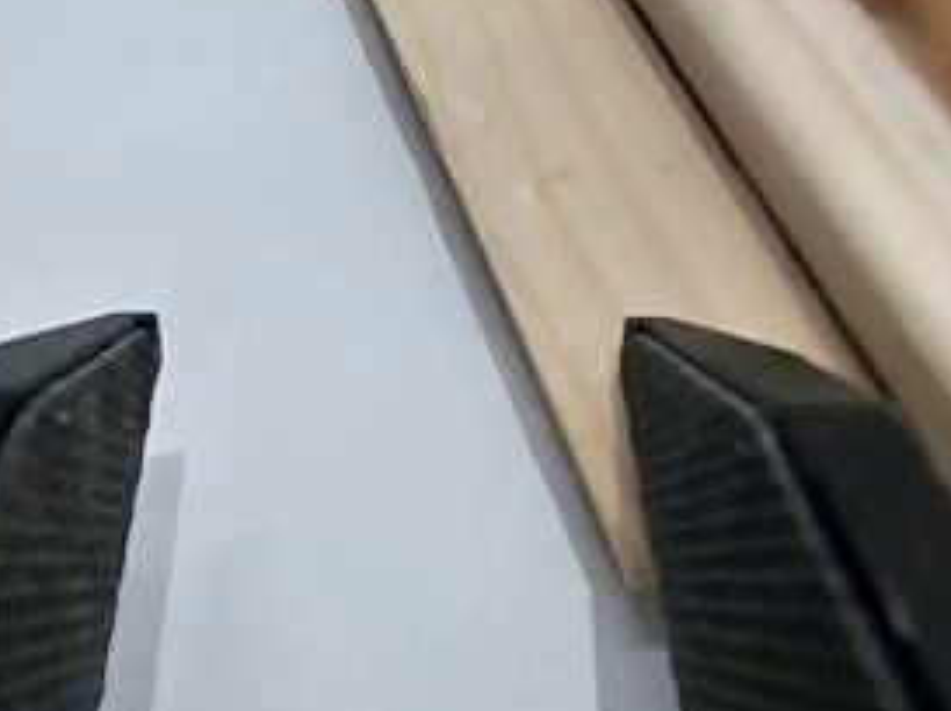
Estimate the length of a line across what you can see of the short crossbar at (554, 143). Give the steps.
Real size ≈ 3.0 cm
Endpoints: (450, 189), (680, 88)
Apparent size = sqrt((680 - 450)^2 + (189 - 88)^2) = 251 px
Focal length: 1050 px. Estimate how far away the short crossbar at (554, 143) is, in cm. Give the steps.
Distance from the camera = focal length * real size / apparent size = 1050 * 3.0 / 251 = 12.5 cm
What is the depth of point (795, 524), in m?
0.064
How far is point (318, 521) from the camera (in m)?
0.115
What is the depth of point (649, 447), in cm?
9.1
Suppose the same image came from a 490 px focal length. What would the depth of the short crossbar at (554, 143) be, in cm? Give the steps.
Distance from the camera = focal length * real size / apparent size = 490 * 3.0 / 251 = 5.9 cm
